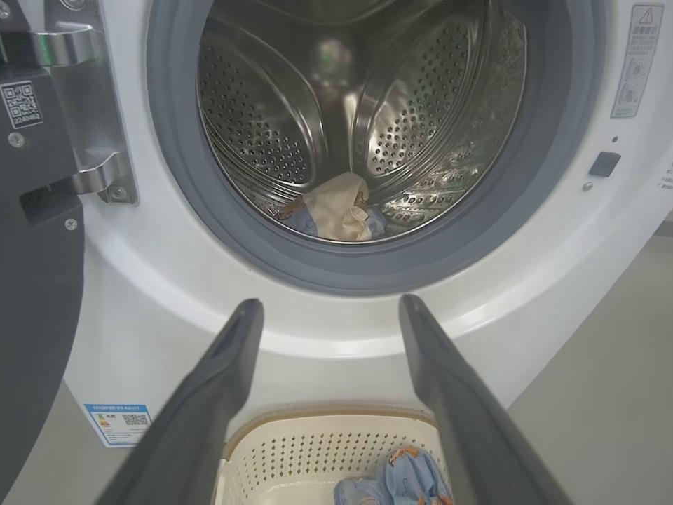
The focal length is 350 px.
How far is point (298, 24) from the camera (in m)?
0.484
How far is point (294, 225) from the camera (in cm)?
46.0
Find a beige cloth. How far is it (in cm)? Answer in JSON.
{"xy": [336, 198], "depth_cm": 48.0}
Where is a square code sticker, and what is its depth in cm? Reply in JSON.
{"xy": [18, 93], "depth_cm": 15.9}
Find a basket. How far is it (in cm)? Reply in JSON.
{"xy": [295, 451], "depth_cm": 42.8}
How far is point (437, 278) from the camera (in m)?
0.353
